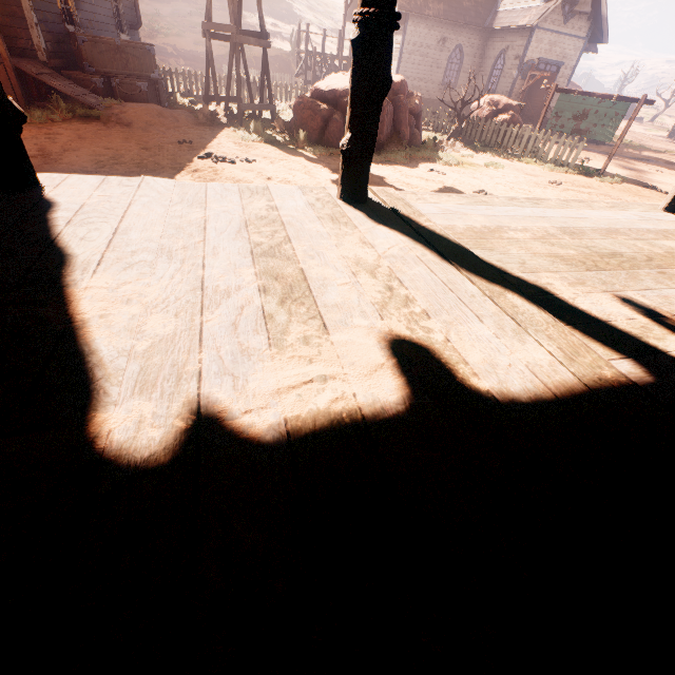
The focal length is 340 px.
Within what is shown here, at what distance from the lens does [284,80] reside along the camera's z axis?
29969 millimetres

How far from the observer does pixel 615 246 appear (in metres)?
2.92

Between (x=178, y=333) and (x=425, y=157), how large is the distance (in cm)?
1134

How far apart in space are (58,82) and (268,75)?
5779mm

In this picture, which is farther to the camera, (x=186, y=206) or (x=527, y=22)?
(x=527, y=22)

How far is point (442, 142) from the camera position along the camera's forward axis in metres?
11.7

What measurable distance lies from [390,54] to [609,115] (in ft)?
45.2

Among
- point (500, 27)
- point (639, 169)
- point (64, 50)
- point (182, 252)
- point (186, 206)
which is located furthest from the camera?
point (500, 27)

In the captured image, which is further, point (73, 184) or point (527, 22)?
point (527, 22)

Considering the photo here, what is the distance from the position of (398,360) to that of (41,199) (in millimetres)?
2509

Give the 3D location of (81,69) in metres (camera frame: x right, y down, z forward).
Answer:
(-7.64, -8.02, 10.08)

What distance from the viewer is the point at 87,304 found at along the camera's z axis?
140 cm

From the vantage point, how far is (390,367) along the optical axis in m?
1.33

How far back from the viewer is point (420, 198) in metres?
3.34

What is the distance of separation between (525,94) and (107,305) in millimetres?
27834

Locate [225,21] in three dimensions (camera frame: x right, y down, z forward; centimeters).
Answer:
(-1146, -3223, 3444)

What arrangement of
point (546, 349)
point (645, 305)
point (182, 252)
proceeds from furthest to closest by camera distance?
point (645, 305)
point (182, 252)
point (546, 349)

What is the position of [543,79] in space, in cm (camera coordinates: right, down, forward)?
(1222, -1528, 2000)

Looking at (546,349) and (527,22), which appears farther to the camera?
(527,22)

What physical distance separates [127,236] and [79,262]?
0.34m

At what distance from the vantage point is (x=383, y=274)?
1.96 m

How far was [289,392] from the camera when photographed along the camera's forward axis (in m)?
1.17

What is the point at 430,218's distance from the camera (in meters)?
2.80
